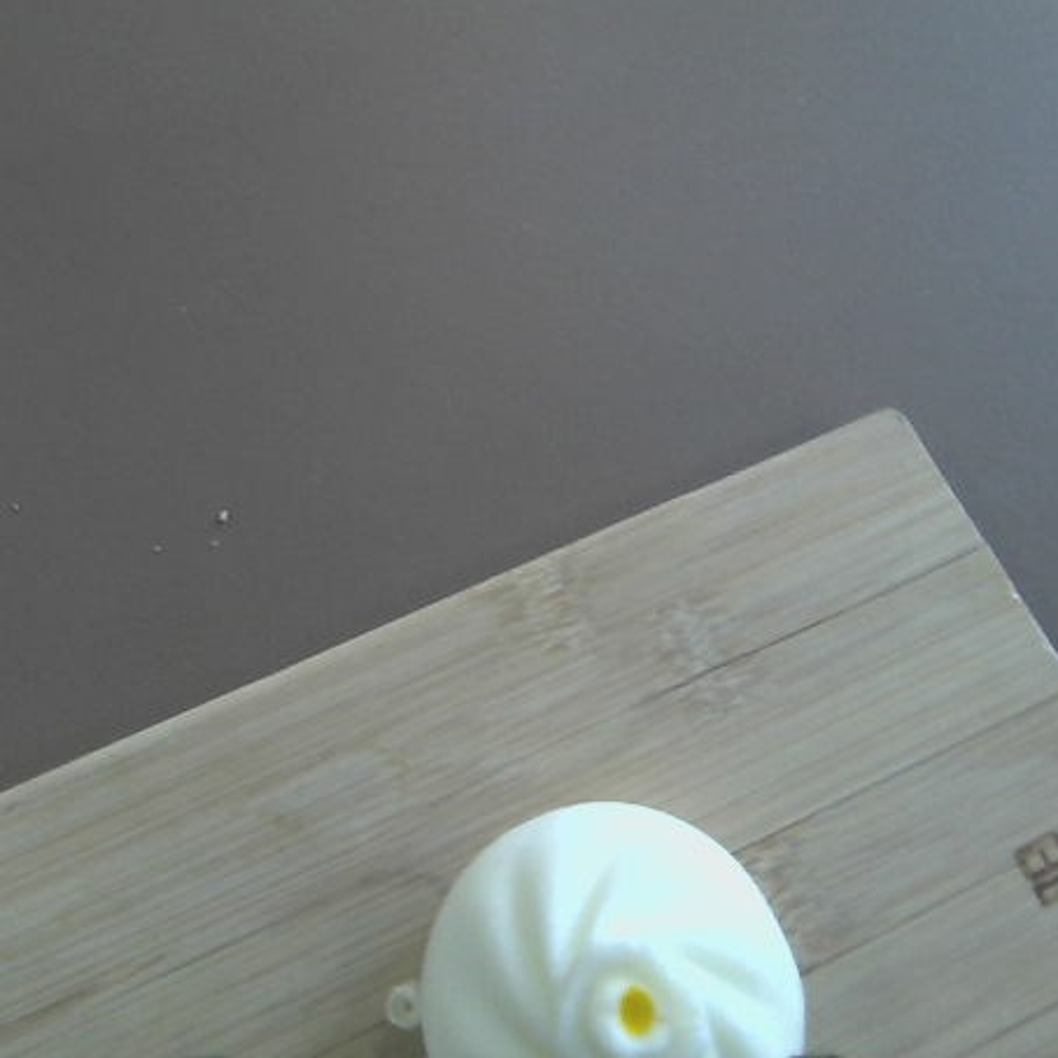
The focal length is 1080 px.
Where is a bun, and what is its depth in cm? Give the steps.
Location: (616, 947)
Edge pixels: (432, 929), (781, 929)
Apparent size = 781 - 432 = 349 px
True size ≈ 5.5 cm
Distance from the camera = focal length × true size / apparent size = 1080 × 5.5 / 349 = 17.0 cm
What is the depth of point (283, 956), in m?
0.191
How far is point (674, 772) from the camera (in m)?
0.201
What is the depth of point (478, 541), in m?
0.231
